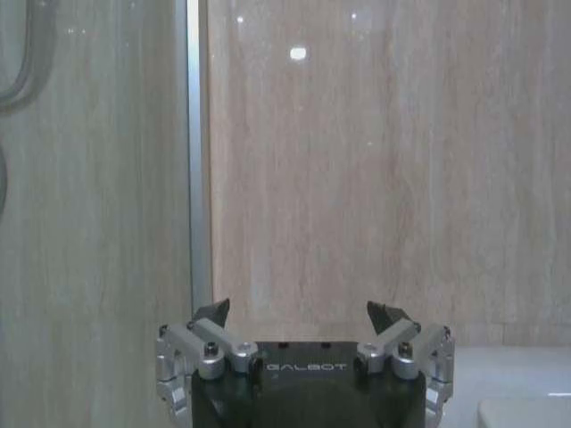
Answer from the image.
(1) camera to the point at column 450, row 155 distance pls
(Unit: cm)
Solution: I'd estimate 52.0 centimetres.
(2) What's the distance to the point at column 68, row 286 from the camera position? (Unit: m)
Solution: I'd estimate 0.582 metres.
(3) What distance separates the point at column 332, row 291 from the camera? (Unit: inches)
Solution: 19.7 inches or so.
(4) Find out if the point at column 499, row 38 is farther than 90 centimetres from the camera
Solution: no
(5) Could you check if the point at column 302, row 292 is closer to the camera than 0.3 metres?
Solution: no
